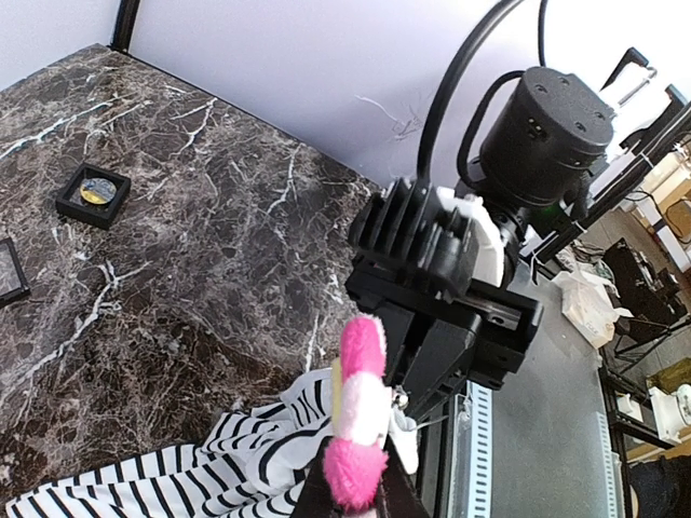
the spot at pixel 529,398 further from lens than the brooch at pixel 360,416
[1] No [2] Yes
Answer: 2
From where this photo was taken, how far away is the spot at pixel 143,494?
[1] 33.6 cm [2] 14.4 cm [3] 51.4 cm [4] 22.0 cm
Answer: 4
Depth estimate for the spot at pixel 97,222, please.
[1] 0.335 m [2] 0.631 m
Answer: 1
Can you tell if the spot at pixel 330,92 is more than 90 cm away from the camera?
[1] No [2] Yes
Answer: 1
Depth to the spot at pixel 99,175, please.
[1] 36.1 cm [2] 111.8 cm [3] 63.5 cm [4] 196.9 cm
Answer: 1
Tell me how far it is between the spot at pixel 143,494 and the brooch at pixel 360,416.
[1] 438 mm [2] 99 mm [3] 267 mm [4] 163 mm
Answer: 3
